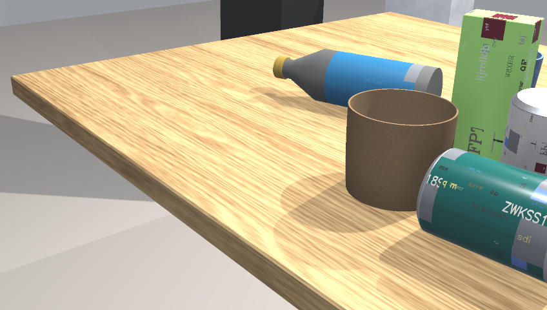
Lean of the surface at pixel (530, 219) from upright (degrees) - 33°
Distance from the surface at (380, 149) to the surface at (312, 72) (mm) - 274 millimeters
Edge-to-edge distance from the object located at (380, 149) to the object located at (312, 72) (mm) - 77 millimeters
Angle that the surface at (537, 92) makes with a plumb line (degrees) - 90°
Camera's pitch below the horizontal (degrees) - 24°
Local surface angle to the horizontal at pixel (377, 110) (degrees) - 89°
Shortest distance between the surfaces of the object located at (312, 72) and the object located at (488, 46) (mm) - 81 millimeters
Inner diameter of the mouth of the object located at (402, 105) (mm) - 96 millimeters
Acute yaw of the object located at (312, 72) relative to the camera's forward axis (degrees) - 59°
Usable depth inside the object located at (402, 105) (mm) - 76 millimeters
